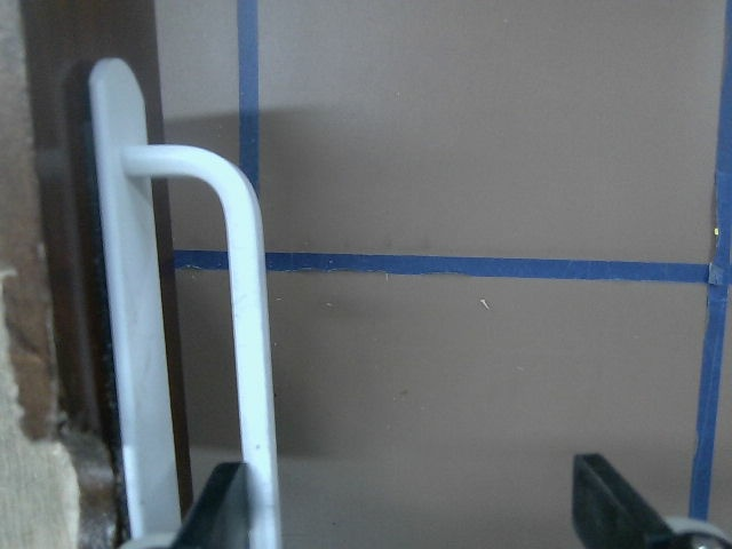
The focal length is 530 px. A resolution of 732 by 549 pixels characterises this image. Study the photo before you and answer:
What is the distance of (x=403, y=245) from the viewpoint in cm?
27.2

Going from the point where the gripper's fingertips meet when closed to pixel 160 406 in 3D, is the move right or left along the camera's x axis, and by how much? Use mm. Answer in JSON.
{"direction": "left", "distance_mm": 67}

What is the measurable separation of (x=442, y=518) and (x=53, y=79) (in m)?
0.268

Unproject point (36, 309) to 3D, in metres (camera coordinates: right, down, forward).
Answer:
(-0.064, 0.006, 0.101)

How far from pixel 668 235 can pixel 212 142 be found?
23.5 centimetres

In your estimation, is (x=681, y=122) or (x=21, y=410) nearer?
(x=21, y=410)

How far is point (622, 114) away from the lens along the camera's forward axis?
10.24 inches

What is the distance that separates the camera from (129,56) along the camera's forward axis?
13.8 centimetres

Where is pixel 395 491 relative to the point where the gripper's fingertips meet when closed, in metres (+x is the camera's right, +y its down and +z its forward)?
(0.003, 0.058, 0.125)

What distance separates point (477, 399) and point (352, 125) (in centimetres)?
15.5

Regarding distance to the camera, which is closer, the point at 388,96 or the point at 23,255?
the point at 23,255

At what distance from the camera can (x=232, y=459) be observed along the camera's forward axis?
0.289 metres

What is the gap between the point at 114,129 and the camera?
12.1 cm

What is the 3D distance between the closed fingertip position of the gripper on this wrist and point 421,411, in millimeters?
122

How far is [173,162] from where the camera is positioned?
0.126 metres

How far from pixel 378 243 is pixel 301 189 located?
0.157 ft

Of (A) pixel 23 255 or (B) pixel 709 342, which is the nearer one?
(A) pixel 23 255

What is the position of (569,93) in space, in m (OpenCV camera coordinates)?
(0.099, -0.090, 0.261)

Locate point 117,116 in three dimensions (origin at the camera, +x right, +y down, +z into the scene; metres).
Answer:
(-0.058, -0.037, 0.123)

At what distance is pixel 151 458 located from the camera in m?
0.133

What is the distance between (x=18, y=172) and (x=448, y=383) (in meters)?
0.222

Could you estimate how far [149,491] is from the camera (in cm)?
13.1

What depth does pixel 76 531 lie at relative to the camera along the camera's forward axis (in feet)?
0.368

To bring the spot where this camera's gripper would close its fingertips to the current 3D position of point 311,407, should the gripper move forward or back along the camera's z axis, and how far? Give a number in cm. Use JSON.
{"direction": "forward", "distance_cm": 12.3}

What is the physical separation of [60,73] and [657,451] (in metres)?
0.302
